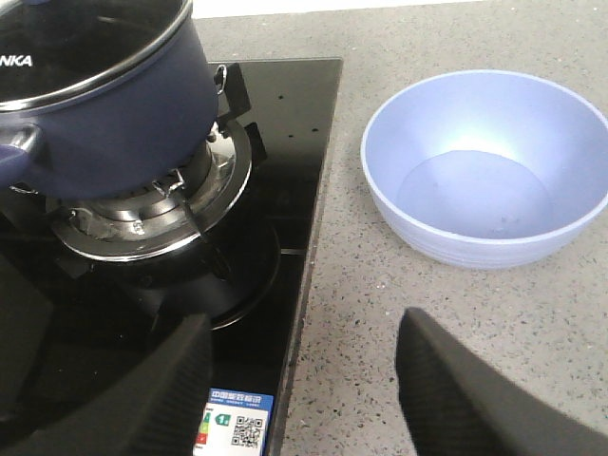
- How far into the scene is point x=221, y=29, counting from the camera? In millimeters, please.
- Roughly 572 millimeters
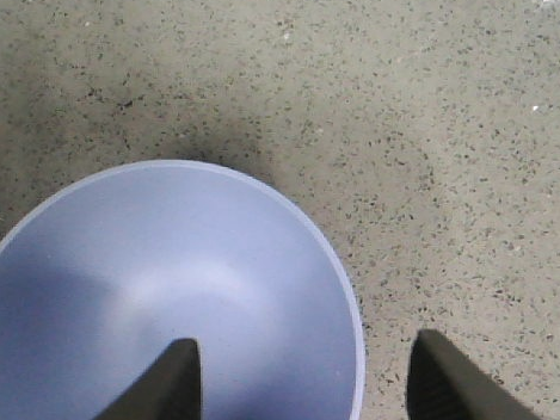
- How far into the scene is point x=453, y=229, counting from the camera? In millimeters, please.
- Roughly 286 millimeters
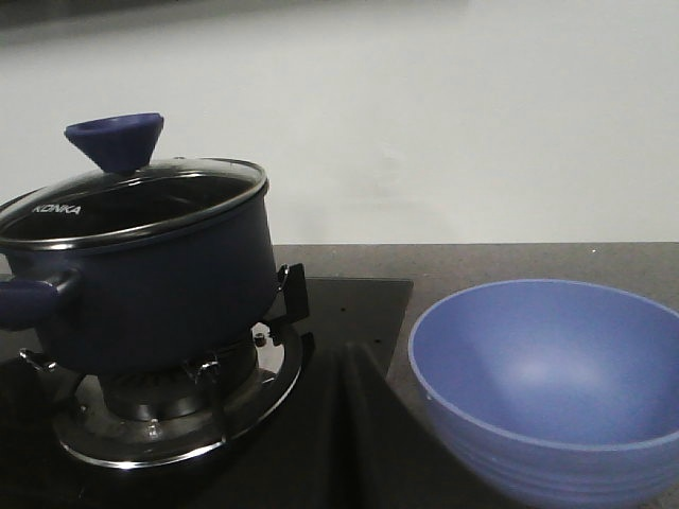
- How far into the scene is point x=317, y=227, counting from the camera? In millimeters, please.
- Roughly 640 millimeters
